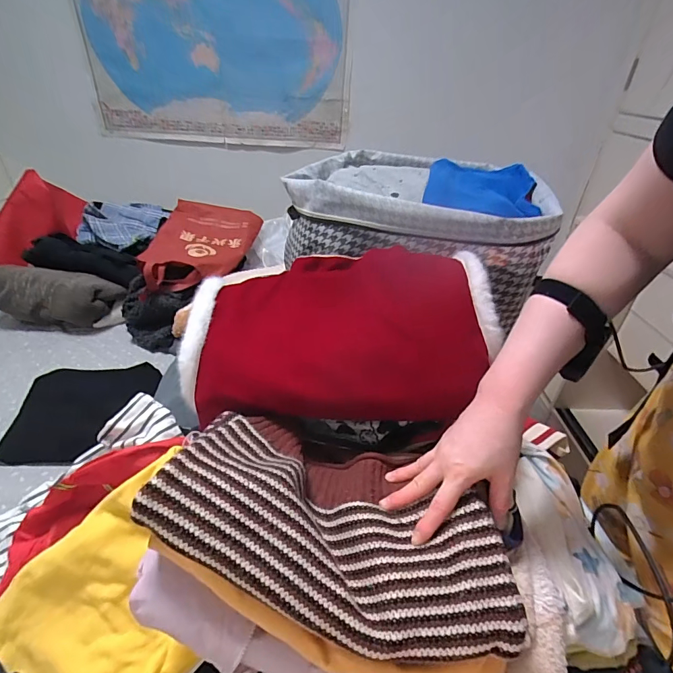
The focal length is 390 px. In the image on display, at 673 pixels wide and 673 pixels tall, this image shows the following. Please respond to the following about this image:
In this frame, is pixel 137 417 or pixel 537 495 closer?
pixel 537 495

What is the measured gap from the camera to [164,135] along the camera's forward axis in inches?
84.94

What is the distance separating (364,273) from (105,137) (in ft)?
8.073

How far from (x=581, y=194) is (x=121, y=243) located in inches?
97.24

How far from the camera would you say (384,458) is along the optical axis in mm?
468

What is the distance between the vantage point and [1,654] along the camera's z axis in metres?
0.470

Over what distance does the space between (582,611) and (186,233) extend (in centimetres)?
139.1

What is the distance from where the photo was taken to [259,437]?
0.451 m

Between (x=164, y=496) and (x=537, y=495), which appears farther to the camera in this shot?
(x=537, y=495)

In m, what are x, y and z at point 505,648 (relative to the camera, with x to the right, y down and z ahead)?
(0.141, 0.261, 0.323)

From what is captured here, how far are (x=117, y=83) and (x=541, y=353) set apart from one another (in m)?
2.532

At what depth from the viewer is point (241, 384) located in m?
0.474

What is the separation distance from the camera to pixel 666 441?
1.575ft

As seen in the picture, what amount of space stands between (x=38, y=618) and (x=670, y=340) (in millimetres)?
1604

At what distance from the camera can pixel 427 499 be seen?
0.416 m

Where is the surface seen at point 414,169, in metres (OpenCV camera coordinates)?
(0.192, -0.411, 0.949)

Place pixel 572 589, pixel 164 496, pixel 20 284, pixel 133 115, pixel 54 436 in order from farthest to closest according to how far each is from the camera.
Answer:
pixel 133 115
pixel 20 284
pixel 54 436
pixel 572 589
pixel 164 496

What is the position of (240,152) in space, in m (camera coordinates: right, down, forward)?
(-0.558, -1.071, 2.240)

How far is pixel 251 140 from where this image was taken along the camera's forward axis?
217.7 centimetres

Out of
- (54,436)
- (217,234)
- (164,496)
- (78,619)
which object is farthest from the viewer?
(217,234)

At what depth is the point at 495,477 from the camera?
0.386m

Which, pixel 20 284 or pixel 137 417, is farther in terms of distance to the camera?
pixel 20 284

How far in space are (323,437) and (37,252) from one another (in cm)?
129.1
